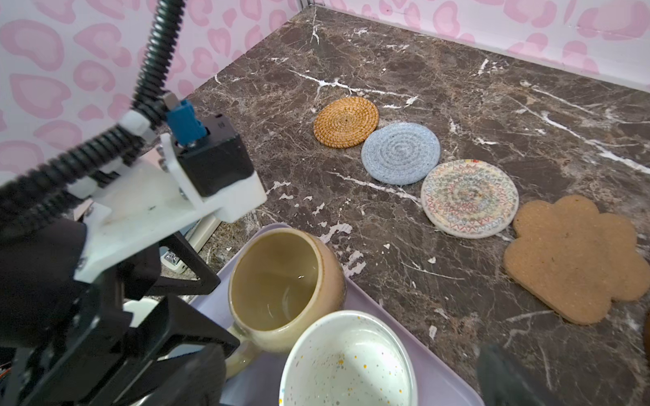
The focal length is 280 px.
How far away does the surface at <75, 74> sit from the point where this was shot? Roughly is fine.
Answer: Approximately 0.55m.
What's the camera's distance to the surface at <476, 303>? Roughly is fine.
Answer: It's 0.26m away.
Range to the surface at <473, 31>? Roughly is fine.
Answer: I'd say 0.48m.
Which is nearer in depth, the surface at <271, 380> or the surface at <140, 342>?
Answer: The surface at <140, 342> is nearer the lens.
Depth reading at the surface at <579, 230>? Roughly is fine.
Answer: About 0.26m from the camera.
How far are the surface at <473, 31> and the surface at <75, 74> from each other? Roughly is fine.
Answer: My estimate is 0.74m.
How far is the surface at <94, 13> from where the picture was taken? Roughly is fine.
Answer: 0.53m or so.
